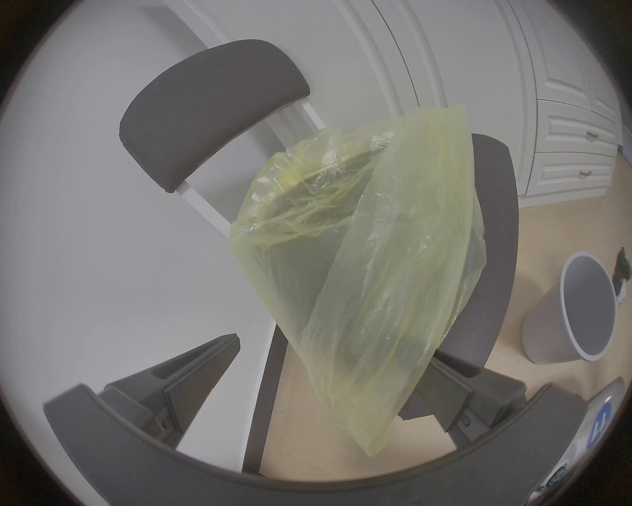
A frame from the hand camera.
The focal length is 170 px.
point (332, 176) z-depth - 248 millimetres
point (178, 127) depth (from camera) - 187 millimetres
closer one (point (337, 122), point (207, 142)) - point (207, 142)
